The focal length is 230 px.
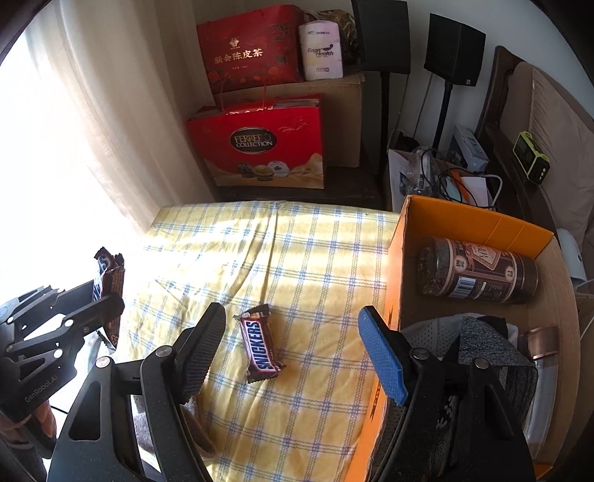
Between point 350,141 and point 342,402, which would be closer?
point 342,402

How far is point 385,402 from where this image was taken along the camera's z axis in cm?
10.9

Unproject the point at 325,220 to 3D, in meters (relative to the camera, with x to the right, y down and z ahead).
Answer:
(0.045, -0.034, 0.301)

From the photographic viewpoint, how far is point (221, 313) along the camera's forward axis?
10.6 cm

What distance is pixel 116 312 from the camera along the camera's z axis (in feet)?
0.412

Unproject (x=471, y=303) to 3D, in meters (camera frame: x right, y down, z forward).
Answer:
(0.219, 0.070, 0.207)

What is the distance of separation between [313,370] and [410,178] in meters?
0.504

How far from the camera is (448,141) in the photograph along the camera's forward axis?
28.74 inches

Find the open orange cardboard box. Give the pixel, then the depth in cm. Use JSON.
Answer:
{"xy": [475, 219], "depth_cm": 18.2}

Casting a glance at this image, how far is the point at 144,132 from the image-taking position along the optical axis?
0.987 ft

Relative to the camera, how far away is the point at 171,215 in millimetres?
361

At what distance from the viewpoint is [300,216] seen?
0.308m

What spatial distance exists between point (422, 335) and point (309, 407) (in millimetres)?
130

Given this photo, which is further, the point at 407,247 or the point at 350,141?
the point at 350,141

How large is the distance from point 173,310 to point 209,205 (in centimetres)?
17.4

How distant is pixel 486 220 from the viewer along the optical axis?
0.580 feet

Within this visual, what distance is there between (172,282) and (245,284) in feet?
0.362

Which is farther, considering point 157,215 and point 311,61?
point 311,61
